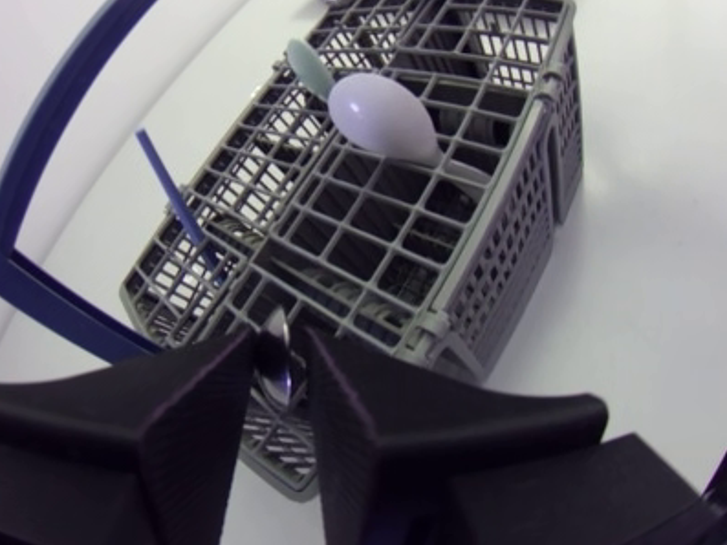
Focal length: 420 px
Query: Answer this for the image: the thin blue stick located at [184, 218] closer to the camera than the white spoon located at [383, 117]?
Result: no
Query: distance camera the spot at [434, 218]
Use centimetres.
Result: 12.6 cm
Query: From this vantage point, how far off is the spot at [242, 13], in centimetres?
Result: 59.0 cm
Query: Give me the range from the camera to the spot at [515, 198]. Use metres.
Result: 0.145 m
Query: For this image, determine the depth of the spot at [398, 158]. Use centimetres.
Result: 13.7 cm
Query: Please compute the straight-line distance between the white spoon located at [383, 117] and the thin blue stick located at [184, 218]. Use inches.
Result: 3.6 in
